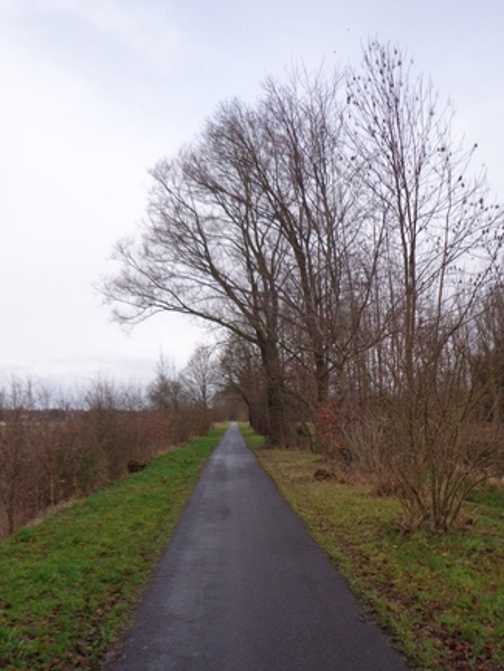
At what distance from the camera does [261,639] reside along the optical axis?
4.49m

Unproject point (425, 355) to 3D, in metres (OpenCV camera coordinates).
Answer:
(2.55, 0.31, 7.96)

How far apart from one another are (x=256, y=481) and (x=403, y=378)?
354 inches

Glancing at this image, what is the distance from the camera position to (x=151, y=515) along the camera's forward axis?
411 inches

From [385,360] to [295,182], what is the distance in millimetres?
12499

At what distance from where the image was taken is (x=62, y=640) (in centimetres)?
446

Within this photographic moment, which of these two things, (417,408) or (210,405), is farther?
(210,405)

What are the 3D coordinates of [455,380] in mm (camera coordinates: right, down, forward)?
(2954, 665, 7875)

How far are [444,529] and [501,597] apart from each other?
2672 millimetres

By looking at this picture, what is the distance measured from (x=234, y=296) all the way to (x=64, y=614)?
66.7 feet

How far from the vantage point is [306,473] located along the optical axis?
56.9 feet

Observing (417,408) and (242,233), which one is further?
(242,233)

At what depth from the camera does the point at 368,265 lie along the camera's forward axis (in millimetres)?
13050

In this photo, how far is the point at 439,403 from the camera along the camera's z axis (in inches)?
314

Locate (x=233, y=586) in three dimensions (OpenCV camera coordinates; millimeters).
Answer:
(-213, 2895, 5987)

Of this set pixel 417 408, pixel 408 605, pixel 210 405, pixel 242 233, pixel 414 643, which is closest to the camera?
pixel 414 643

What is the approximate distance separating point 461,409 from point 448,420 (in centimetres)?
24

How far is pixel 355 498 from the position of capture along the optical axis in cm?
1176

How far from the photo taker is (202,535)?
8.78m

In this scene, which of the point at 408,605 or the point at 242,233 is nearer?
the point at 408,605

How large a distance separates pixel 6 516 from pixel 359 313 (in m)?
8.00

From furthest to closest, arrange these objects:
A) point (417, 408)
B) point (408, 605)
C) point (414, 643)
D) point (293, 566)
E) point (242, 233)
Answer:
point (242, 233) > point (417, 408) > point (293, 566) > point (408, 605) > point (414, 643)

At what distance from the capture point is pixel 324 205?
62.9ft
